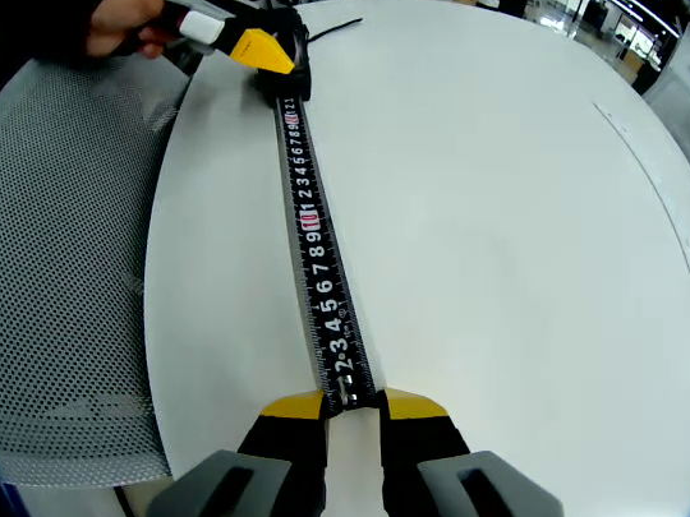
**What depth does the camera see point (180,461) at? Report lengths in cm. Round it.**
Roughly 11 cm

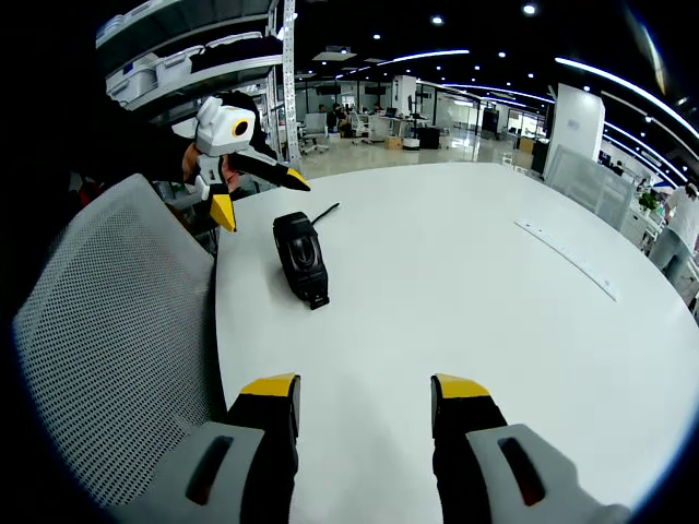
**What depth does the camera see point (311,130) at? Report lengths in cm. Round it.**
Roughly 415 cm

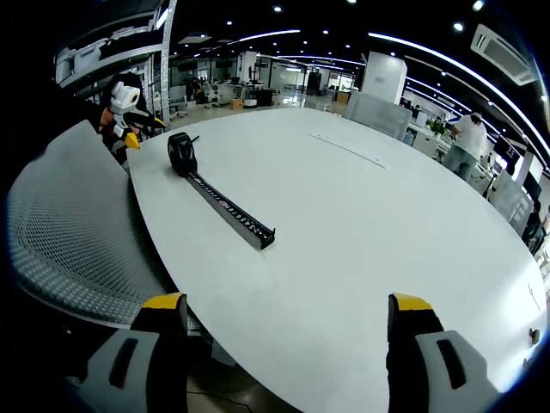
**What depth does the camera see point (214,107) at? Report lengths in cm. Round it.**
Roughly 417 cm

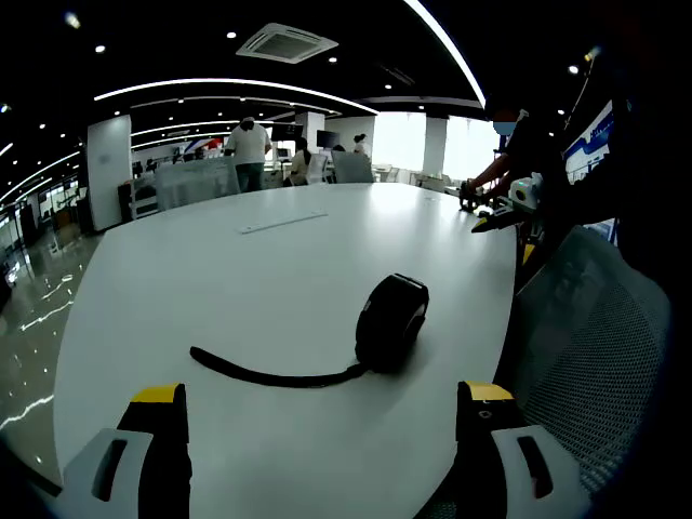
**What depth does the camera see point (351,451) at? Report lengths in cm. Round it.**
Roughly 14 cm

